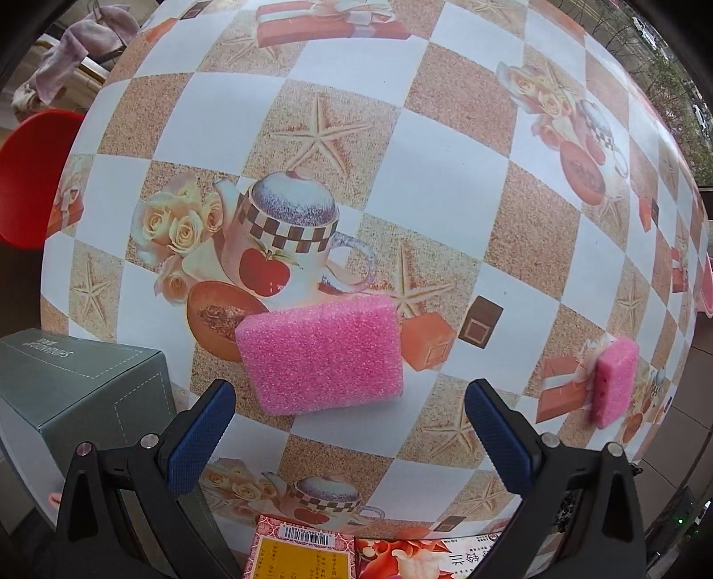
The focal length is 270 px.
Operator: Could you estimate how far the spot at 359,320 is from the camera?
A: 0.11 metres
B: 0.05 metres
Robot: A
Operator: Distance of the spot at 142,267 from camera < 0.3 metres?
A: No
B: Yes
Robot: B
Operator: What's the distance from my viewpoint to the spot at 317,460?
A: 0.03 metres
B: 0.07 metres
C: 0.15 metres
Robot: C
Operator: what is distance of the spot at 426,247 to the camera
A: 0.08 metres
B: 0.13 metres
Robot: B
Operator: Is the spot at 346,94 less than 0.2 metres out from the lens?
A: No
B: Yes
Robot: B
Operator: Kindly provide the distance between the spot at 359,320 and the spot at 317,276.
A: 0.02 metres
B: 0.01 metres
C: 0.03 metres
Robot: C
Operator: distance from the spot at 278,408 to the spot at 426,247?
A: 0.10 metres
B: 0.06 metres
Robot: A
